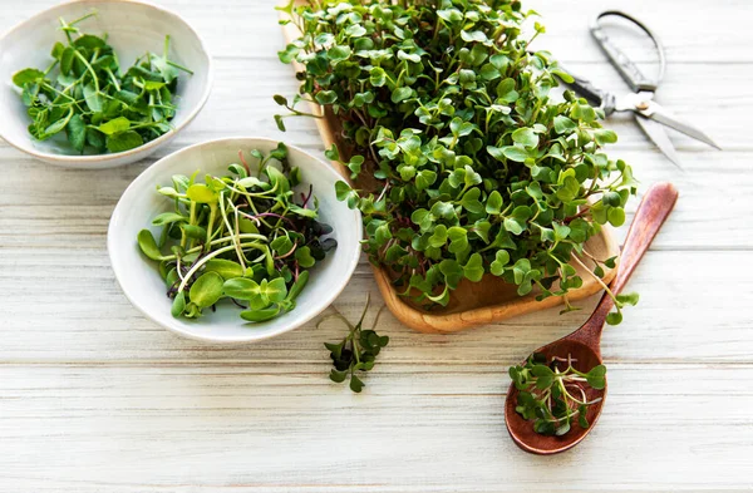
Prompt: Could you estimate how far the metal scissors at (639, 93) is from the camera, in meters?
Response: 0.716

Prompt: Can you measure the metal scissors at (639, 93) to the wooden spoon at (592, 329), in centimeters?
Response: 17.4

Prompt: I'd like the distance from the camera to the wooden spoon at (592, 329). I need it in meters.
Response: 0.626

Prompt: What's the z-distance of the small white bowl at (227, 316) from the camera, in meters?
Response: 0.605

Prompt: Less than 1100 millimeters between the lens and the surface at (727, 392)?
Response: yes

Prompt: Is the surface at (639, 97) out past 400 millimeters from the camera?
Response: yes

